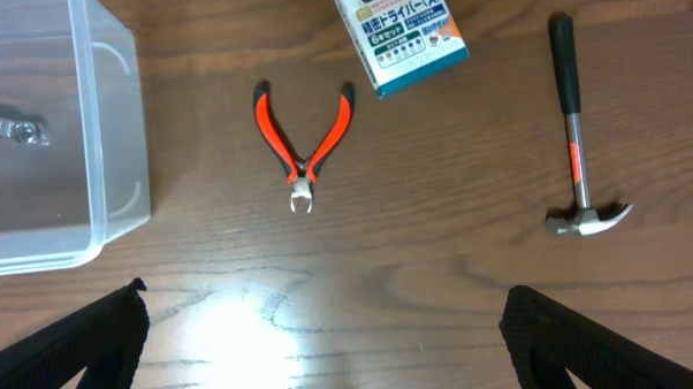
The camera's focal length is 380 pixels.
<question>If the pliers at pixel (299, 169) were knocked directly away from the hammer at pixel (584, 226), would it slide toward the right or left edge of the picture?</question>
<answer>Left.</answer>
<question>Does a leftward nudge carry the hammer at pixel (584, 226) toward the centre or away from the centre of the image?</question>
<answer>Toward the centre.</answer>
